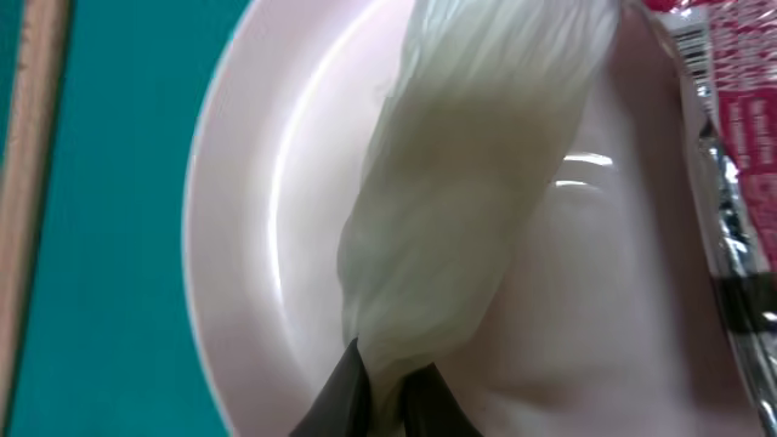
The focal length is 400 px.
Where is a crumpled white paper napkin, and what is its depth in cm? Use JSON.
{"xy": [472, 182], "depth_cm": 9.9}
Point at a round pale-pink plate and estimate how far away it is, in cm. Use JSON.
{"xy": [279, 243], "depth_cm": 10.8}
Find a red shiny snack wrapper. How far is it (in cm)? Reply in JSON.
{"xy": [741, 145], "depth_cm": 7.3}
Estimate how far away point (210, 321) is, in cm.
10.3
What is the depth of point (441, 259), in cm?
10.1
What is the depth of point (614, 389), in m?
0.095
